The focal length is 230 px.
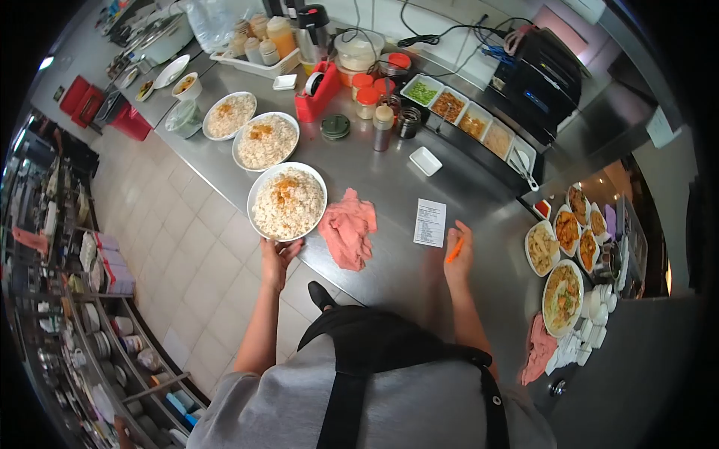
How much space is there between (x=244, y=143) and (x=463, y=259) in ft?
2.062

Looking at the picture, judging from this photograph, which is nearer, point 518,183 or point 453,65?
point 453,65

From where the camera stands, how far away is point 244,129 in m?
0.577

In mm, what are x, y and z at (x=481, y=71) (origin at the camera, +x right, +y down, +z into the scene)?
(376, -474, 471)

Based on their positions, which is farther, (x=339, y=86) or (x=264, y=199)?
(x=339, y=86)

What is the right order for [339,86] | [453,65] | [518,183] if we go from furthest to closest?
1. [339,86]
2. [518,183]
3. [453,65]

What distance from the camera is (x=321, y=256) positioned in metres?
0.569

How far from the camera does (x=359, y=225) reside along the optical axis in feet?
1.806

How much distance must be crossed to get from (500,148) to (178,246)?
194.8 centimetres

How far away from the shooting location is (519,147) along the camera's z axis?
1.797ft

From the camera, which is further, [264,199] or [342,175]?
[342,175]

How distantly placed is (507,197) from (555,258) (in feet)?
0.847

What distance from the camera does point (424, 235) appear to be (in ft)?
1.857

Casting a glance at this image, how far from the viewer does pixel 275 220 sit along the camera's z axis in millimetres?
523

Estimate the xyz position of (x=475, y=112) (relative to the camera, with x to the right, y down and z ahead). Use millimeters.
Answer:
(396, -391, 592)

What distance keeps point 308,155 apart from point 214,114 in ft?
1.194

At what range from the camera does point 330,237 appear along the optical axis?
538mm

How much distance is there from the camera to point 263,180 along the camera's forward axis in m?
0.557

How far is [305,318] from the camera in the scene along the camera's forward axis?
1265mm

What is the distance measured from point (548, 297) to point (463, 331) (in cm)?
38.4

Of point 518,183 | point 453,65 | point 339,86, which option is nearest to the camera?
point 453,65

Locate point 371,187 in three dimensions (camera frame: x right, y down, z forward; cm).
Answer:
(5.3, -12.7, 62.9)

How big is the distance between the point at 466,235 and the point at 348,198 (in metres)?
0.299
